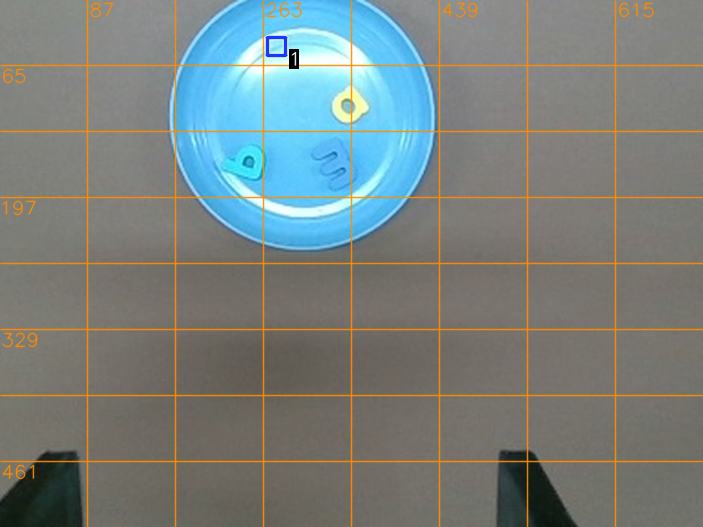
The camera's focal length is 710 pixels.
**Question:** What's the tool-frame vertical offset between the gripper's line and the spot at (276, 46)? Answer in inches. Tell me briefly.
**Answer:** A correction of 5.7 inches up.

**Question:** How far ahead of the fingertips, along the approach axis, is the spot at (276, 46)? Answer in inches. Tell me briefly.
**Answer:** Roughly 15.3 inches.

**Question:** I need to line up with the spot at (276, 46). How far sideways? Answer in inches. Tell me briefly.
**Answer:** Probably 1.4 inches to the left.

